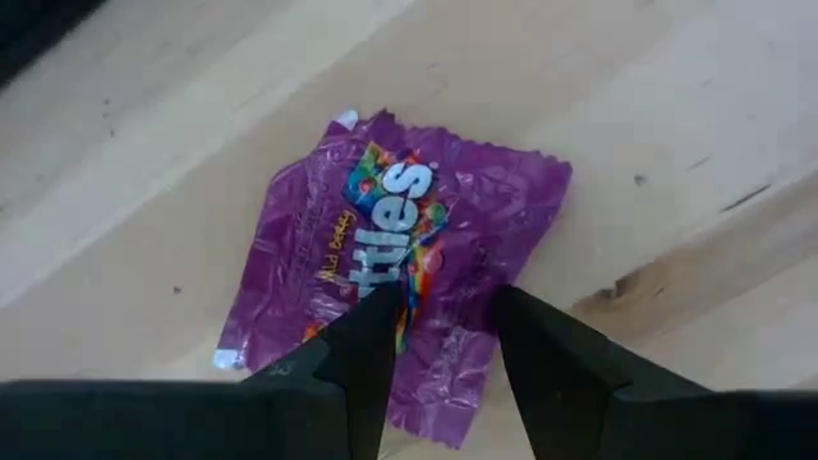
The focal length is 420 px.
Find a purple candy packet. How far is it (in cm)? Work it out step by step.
Pixel: (416, 206)
Endpoints: (259, 217), (490, 298)
Apparent span = sqrt((490 - 259)**2 + (298 - 217)**2) = 245 px
Real span ~ 6.7 cm
Depth = focal length * real span / apparent span = 420 * 6.7 / 245 = 11.5 cm
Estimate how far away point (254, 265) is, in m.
0.12
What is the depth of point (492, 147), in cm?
10.4
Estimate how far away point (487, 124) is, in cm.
11.1
